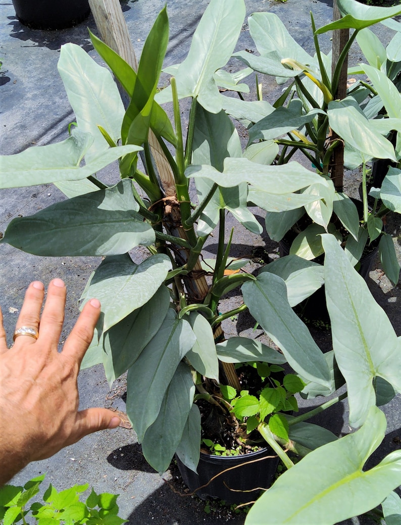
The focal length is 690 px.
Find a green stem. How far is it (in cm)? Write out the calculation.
Pixel: (178, 128)
Edges: (173, 76), (181, 182)
Size in the image = √((181 − 173)² + (182 − 76)²) = 106 px
Real size ≈ 23.1 cm
Depth = focal length × real size / size in the image = 690 × 23.1 / 106 = 150.4 cm
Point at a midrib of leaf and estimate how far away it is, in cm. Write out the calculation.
Pixel: (207, 57)
Edges: (195, 97), (220, 4)
Size in the image = √((220 − 195)² + (97 − 4)²) = 96 px
Real size ≈ 21.7 cm
Depth = focal length × real size / size in the image = 690 × 21.7 / 96 = 156.0 cm
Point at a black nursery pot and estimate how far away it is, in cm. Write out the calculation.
Pixel: (231, 477)
Edges: (184, 481), (275, 470)
Size in the image = √((275 − 184)² + (481 − 470)²) = 92 px
Real size ≈ 25.5 cm
Depth = focal length × real size / size in the image = 690 × 25.5 / 92 = 191.2 cm
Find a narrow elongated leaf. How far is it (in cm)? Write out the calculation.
Pixel: (257, 175)
Edges: (186, 170), (320, 179)
Size in the image = √((320 − 186)² + (179 − 170)²) = 134 px
Real size ≈ 25.5 cm
Depth = focal length × real size / size in the image = 690 × 25.5 / 134 = 131.3 cm
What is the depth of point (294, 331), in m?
1.52
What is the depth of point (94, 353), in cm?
175.4
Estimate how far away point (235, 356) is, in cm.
169.8
